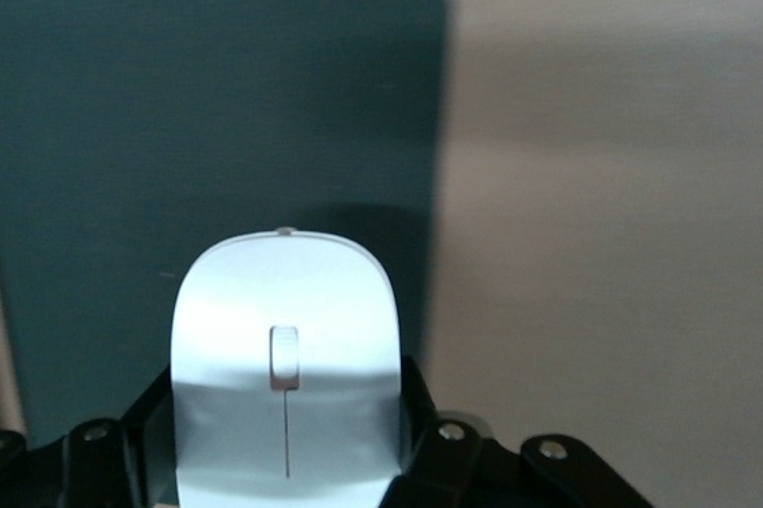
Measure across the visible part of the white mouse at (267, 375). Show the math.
True span: about 5.4 cm
Endpoints: (172, 375), (400, 375)
Span in the image = 400 - 172 = 228 px
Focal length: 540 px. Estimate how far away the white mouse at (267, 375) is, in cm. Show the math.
Depth = focal length * true span / span in the image = 540 * 5.4 / 228 = 12.8 cm
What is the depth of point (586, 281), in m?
0.169
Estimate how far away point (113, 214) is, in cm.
18.1
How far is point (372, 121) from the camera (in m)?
0.162
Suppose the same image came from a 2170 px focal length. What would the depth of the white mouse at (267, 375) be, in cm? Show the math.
Depth = focal length * true span / span in the image = 2170 * 5.4 / 228 = 51.4 cm
